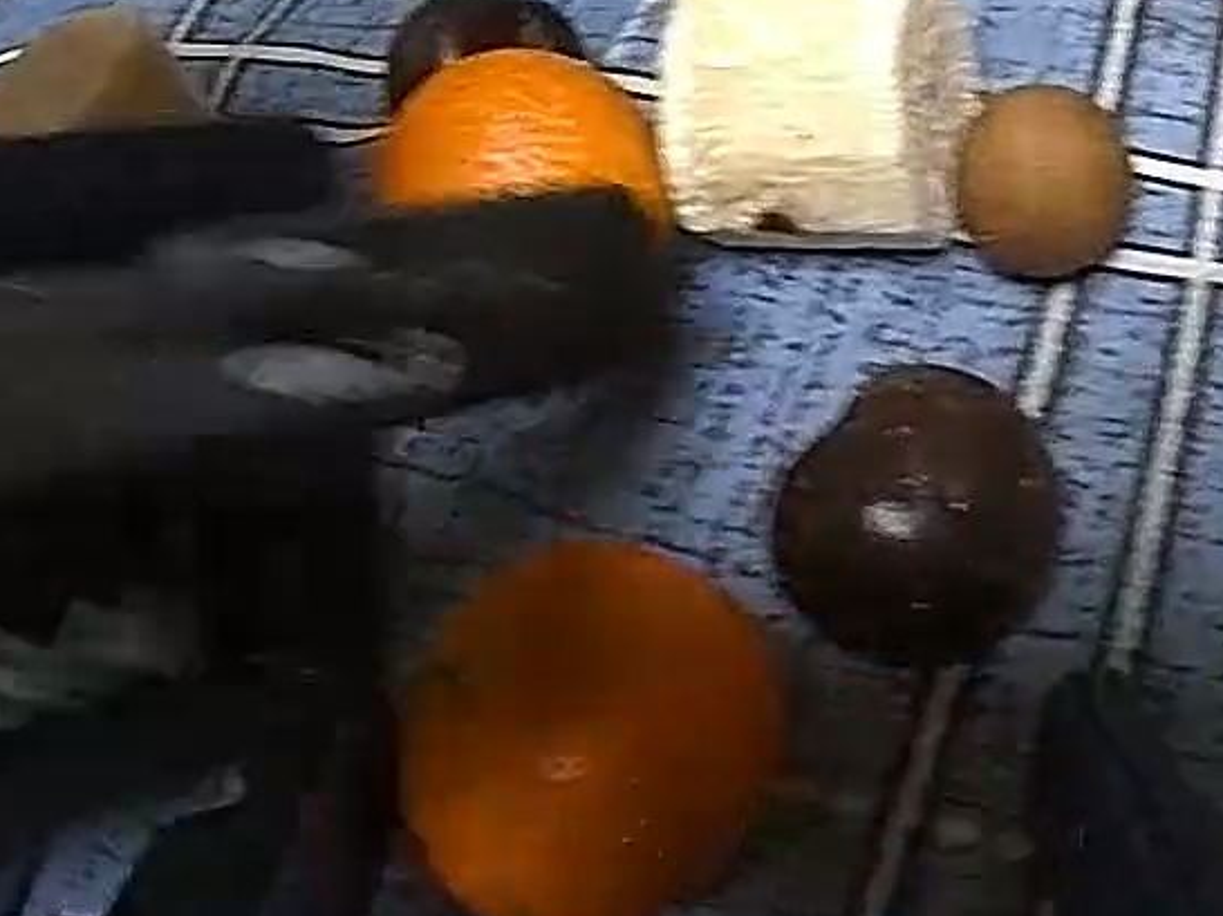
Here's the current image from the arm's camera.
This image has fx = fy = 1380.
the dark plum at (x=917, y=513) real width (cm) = 2.6
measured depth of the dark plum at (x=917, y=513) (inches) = 4.8
